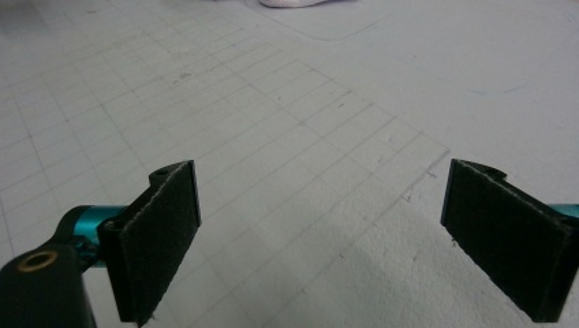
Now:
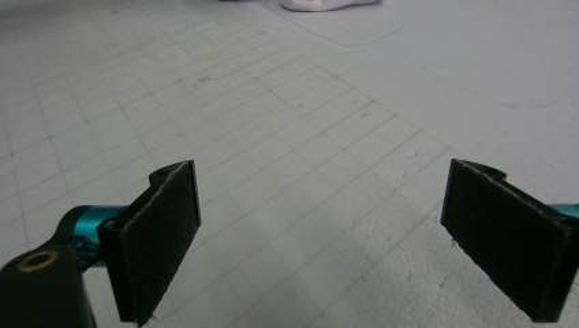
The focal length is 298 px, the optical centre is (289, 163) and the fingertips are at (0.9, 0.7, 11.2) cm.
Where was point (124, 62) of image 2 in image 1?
[104, 61]
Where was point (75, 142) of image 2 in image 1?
[56, 141]
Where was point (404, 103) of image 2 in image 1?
[379, 92]
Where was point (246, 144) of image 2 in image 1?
[227, 136]
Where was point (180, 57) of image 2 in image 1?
[160, 55]
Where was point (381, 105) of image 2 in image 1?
[357, 95]
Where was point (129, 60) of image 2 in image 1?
[108, 59]
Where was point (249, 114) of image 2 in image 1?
[229, 107]
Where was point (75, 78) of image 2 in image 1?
[54, 78]
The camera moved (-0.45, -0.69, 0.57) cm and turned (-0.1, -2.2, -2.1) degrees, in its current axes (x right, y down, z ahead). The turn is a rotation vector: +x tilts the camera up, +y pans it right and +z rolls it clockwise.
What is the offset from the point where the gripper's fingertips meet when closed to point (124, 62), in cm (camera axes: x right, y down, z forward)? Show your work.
Same point in image 1: (104, 61)
Lens distortion: small
Without the rotation = (104, 61) rotated by (0.1, 2.2, 2.1) degrees = (123, 56)
Shift in y = 56 − 62 = -6 px, too small to triangulate
Depth ≈ 25.2 cm
Right of the camera ≈ -14.0 cm
Down from the camera ≈ -8.7 cm
From the fingertips = (right, down, depth) − fingertips = (-14.0, -8.7, 25.2) − (0.9, 0.7, 11.2) = (-14.9, -9.4, 14.0) cm
Is that point where the fingertips would close? no
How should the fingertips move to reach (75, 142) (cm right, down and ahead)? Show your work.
Same point in image 1: (56, 141)
Lens distortion: small
Without the rotation = (56, 141) rotated by (0.1, 2.2, 2.1) degrees = (75, 133)
Shift in y = 133 − 142 = -9 px, too small to triangulate
Depth ≈ 19.2 cm
Right of the camera = (x − centre x) × depth / focal length = (75 − 289) × 19.2 / 298 = -13.8 cm
Down from the camera = (y − centre y) × depth / focal length = (142 − 163) × 19.2 / 298 = -1.4 cm
From the fingertips = (right, down, depth) − fingertips = (-13.8, -1.4, 19.2) − (0.9, 0.7, 11.2) = (-14.7, -2.1, 8.0) cm
Is that point where the fingertips would close? no
